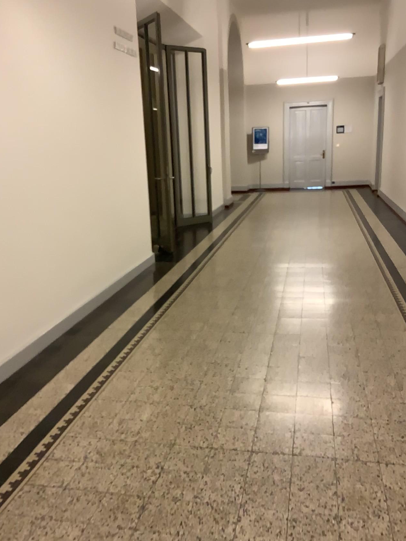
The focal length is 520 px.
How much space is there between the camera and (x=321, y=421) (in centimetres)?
283

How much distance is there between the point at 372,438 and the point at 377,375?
743 mm

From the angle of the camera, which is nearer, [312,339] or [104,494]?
[104,494]

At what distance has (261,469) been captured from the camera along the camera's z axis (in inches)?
95.9

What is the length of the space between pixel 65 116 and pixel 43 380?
2222 mm

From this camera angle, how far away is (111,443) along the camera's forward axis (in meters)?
2.70

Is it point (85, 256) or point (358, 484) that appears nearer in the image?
point (358, 484)

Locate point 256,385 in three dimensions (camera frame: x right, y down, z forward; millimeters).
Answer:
(336, 717, 3275)

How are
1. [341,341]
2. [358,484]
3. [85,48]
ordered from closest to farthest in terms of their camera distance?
1. [358,484]
2. [341,341]
3. [85,48]

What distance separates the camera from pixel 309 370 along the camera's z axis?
3444 mm

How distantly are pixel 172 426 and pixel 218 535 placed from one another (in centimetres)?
83

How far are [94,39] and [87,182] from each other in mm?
1382

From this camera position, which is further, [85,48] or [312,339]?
[85,48]

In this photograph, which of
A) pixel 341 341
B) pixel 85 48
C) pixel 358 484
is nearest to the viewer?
pixel 358 484

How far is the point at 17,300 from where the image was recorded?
3658mm

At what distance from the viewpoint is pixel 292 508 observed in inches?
85.9

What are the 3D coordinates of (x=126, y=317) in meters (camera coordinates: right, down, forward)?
(-0.68, 0.41, 4.57)

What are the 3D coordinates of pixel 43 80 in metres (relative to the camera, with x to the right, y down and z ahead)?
(-1.23, -1.47, 3.98)

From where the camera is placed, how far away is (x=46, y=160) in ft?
13.3

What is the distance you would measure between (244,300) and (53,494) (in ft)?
9.51

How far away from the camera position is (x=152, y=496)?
2.29 m

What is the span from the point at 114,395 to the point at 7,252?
1228 mm

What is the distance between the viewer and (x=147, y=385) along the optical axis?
333cm
